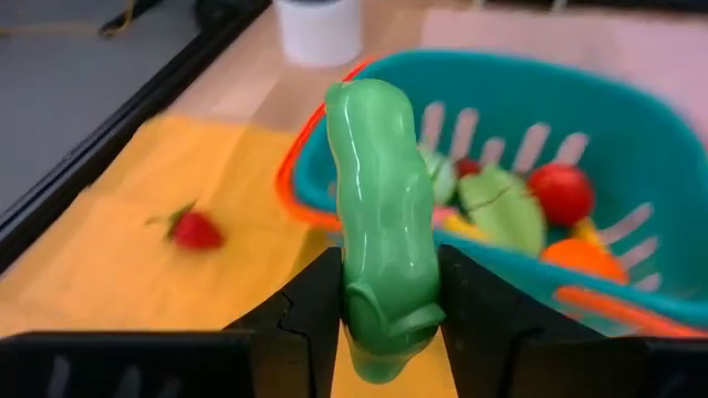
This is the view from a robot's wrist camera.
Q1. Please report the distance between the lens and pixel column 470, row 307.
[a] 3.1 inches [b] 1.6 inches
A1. a

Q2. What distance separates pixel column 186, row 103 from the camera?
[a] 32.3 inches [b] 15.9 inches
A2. b

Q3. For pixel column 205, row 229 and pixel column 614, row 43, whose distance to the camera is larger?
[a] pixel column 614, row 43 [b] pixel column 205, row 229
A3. a

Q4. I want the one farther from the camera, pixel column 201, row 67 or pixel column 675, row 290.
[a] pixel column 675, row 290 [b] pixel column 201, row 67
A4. b

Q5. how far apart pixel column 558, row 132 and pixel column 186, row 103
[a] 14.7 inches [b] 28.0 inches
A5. a

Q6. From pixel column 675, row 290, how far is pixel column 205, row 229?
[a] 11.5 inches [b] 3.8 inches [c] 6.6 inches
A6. a

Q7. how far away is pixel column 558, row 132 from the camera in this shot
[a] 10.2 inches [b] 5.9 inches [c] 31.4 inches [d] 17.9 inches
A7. a

